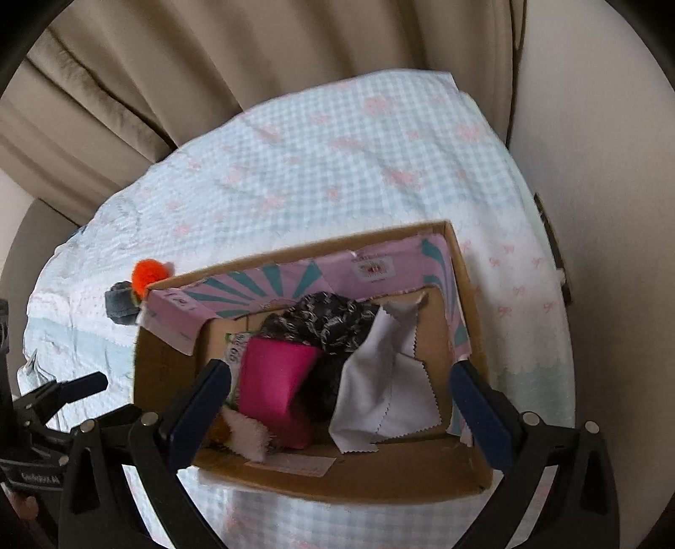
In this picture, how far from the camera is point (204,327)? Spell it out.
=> thirty centimetres
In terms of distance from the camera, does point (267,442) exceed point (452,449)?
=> yes
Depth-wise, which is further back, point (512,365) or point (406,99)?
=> point (406,99)
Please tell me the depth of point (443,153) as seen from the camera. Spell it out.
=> twenty-nine centimetres
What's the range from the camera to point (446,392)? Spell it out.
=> nineteen centimetres
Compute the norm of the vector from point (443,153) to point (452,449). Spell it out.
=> thirty-three centimetres
